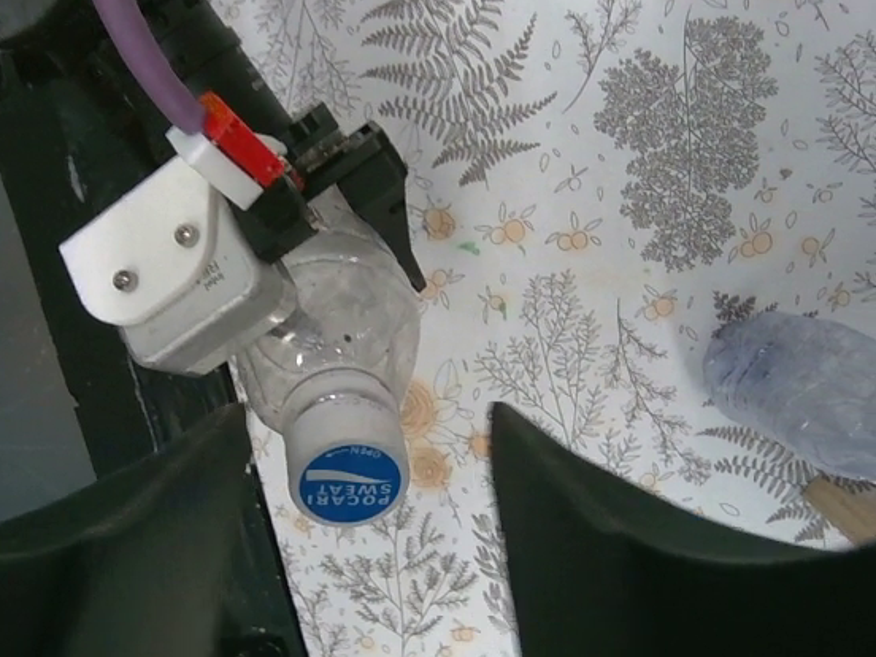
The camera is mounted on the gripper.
At what distance from the camera does the bottle seen at (797,378) appear? (in cm)
25.8 cm
Quick one: lateral offset from the jaws to the bottle seen at (797,378)? (in cm)
17.8 cm right
